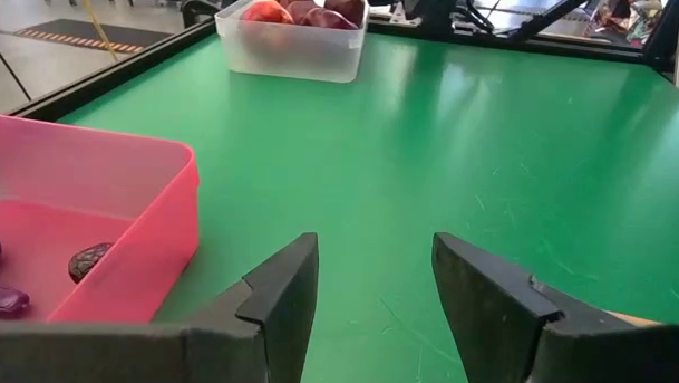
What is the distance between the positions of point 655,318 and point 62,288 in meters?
0.37

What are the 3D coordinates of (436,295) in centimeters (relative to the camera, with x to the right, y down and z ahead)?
(6.4, 6.8, 23.5)

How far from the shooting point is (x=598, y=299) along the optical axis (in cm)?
23.7

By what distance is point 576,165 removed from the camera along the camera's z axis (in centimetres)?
36.4

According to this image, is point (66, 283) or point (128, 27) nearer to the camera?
point (66, 283)

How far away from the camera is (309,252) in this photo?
91mm

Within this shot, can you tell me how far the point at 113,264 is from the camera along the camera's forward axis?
0.16 meters

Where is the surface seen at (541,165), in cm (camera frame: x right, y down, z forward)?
(20.5, -2.6, 36.1)

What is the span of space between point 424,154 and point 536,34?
501mm

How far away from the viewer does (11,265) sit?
0.23m

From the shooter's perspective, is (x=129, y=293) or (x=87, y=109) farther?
(x=87, y=109)

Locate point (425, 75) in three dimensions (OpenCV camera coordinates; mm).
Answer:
(128, -172, 534)

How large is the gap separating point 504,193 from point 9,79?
3.49 meters

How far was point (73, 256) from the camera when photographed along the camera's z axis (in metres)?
0.23

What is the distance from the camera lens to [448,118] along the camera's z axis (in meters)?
0.43

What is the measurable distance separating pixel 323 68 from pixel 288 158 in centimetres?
18.2

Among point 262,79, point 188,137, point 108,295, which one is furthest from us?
point 262,79

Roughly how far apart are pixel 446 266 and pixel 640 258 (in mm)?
263

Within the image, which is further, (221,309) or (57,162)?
(57,162)

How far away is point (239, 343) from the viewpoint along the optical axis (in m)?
0.05

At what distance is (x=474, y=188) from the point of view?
1.075 ft

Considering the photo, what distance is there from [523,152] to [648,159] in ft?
0.45

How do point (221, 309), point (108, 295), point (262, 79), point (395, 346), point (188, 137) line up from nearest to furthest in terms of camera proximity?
point (221, 309), point (108, 295), point (395, 346), point (188, 137), point (262, 79)
